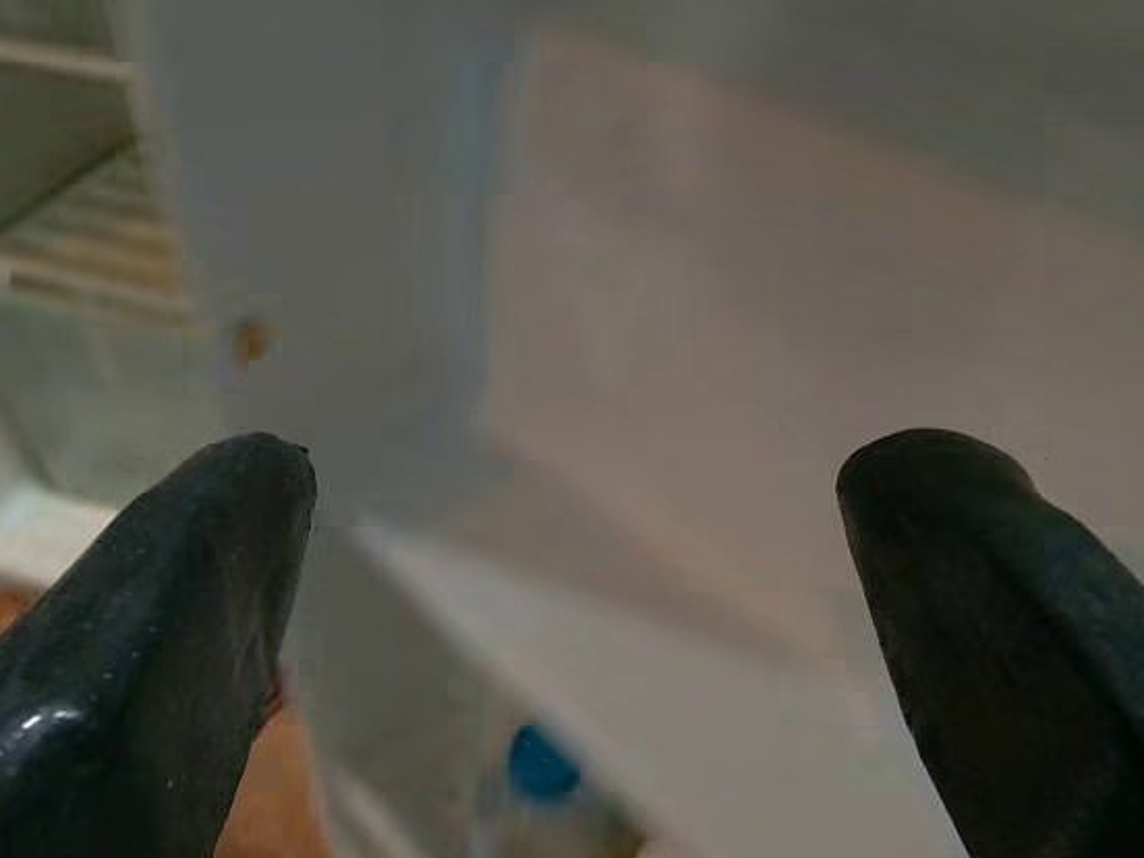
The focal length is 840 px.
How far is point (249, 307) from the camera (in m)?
0.232
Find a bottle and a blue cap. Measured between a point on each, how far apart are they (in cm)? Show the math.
Bottle: pixel (544, 825), depth ≈ 33.0 cm
Blue cap: pixel (544, 774), depth ≈ 32.0 cm
Offset across the image ≈ 2.5 cm
Depth offset = 33.0 − 32.0 = 1.0 cm
Distance = √(offset across the image² + depth offset²) = √(2.5² + 1.0²) = 2.7 cm
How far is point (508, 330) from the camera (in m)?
0.249
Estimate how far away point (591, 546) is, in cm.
25.6
